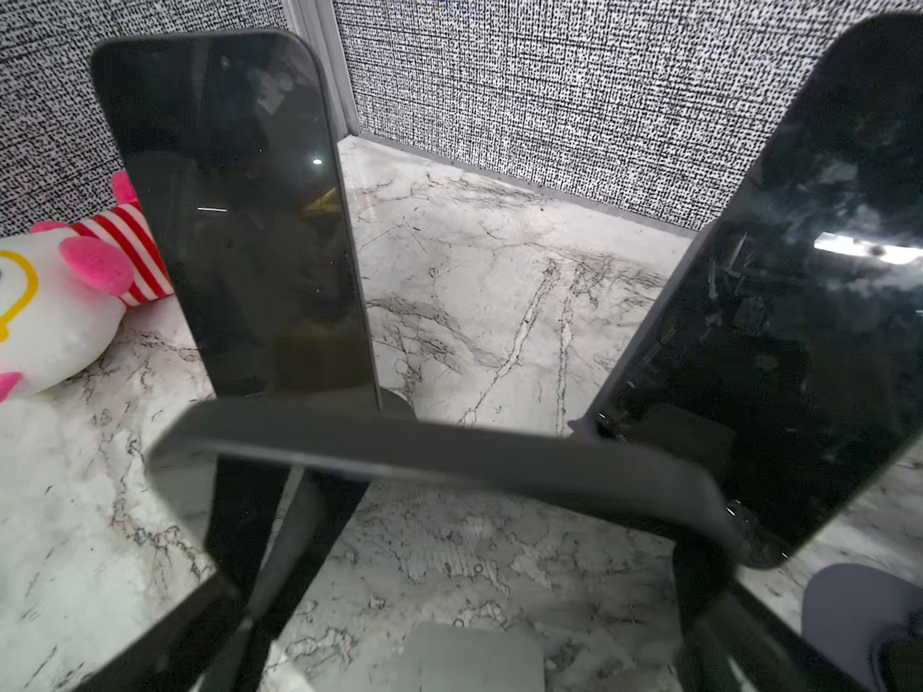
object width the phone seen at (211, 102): 3 in.
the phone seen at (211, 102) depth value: 5 in.
